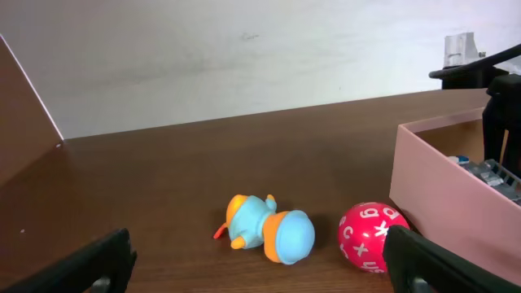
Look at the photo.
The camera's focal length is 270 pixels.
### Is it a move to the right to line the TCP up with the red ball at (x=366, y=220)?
yes

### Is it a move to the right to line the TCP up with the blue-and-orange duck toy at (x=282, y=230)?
yes

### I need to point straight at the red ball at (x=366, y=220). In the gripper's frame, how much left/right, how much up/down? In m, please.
0.095 m to the right; 0.093 m down

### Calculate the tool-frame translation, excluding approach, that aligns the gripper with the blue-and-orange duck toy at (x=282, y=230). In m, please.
0.020 m to the right; 0.111 m down

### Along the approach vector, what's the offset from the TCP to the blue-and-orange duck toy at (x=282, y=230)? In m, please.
0.121 m

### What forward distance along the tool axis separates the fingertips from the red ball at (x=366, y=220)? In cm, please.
11.4 cm

